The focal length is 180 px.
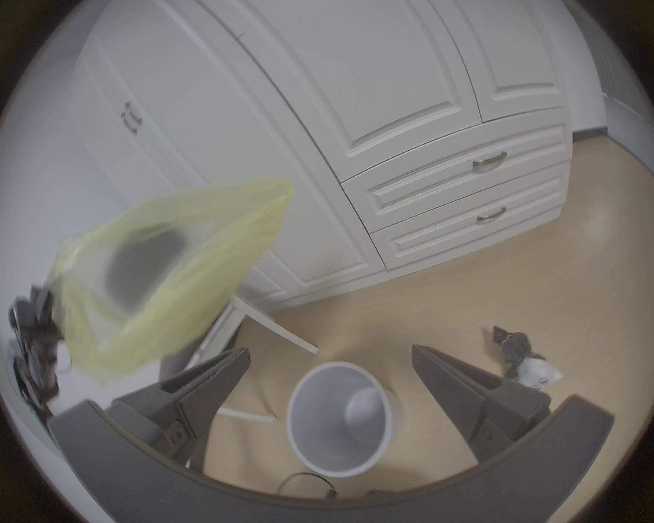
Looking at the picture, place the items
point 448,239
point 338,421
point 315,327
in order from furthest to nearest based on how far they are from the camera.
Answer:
point 315,327
point 448,239
point 338,421

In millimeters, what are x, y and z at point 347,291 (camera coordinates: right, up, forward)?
(93, -130, 774)

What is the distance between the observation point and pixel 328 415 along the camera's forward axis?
0.387 metres

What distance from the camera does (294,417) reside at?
30.5cm

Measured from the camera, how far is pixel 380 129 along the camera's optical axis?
32.8cm

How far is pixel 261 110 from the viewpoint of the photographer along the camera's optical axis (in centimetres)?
30.9

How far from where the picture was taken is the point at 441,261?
1.962ft

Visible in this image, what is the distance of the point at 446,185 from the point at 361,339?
1.845 ft

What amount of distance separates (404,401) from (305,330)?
0.504 m

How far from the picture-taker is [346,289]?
762 millimetres

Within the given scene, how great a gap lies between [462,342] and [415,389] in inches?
7.58

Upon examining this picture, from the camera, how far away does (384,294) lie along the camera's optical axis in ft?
2.205

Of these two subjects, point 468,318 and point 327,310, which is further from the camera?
point 327,310

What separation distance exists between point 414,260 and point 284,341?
0.674 metres

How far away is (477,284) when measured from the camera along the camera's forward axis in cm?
47.5

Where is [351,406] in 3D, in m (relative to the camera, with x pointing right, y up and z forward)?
(0.076, -0.445, 0.446)

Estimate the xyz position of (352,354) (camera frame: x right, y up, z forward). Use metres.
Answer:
(0.091, -0.329, 0.581)

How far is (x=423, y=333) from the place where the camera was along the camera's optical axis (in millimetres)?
491

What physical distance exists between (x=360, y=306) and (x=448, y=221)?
0.450 metres

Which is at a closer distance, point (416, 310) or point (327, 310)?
point (416, 310)

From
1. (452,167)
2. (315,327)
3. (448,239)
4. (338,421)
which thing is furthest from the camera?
(315,327)

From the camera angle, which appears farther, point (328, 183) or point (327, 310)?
point (327, 310)

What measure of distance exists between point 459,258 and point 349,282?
17.62 inches
